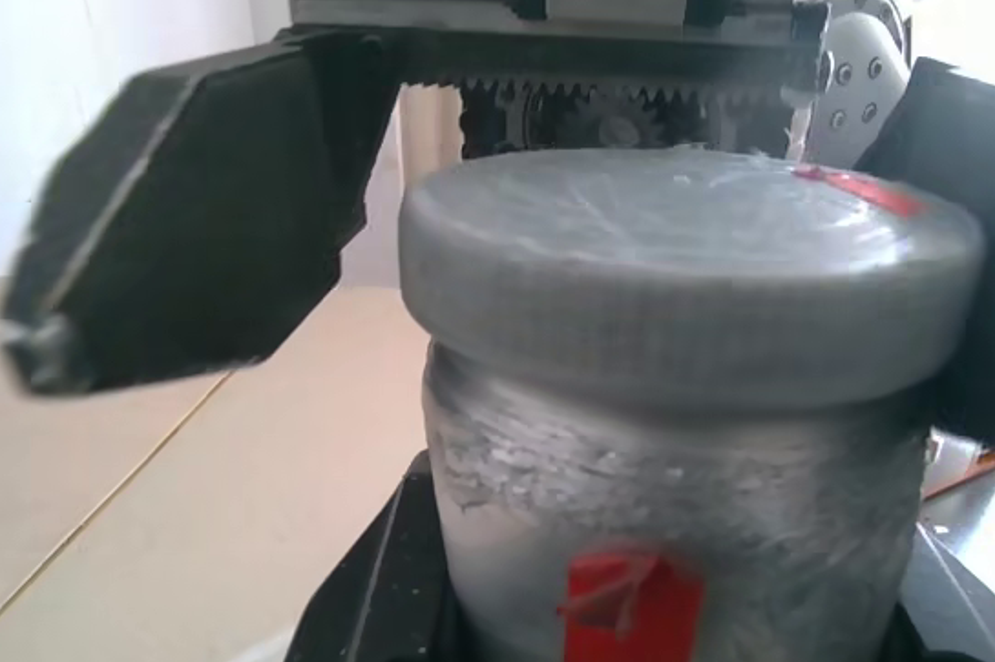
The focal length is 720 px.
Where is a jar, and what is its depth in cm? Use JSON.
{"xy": [689, 341], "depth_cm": 5.1}
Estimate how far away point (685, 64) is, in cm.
8.8
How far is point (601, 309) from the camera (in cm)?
5.2
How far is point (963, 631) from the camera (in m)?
0.06
